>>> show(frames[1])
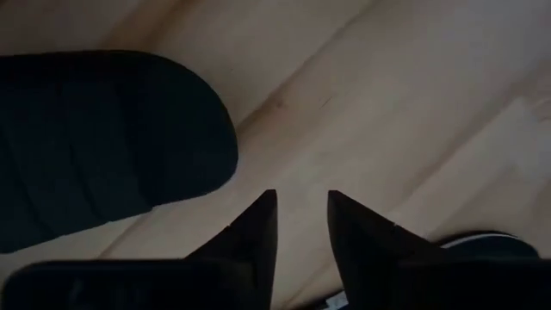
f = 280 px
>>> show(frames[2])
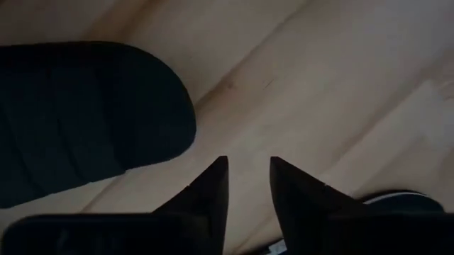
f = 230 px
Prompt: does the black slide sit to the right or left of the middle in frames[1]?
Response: left

